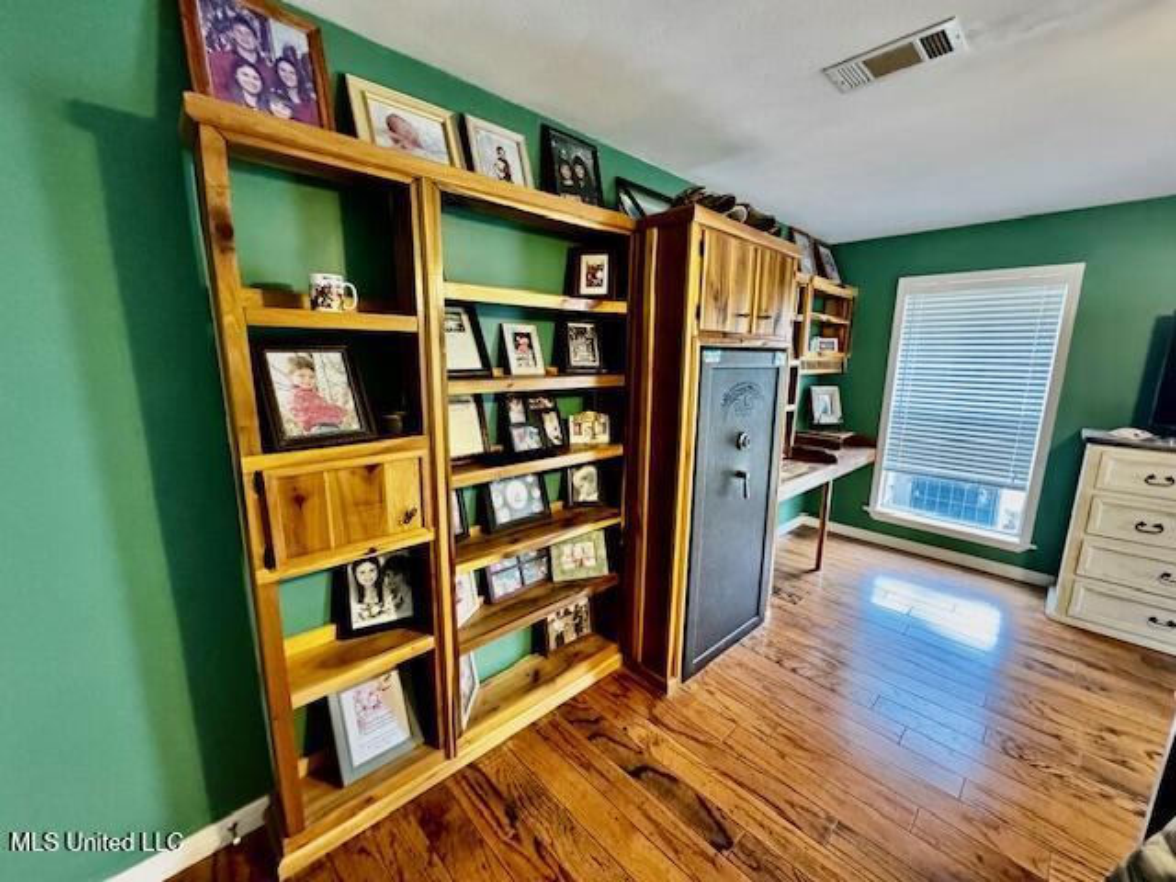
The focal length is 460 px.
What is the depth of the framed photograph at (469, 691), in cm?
172.6
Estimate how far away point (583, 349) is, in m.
1.934
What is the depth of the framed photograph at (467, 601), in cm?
170.3
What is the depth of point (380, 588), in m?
1.488
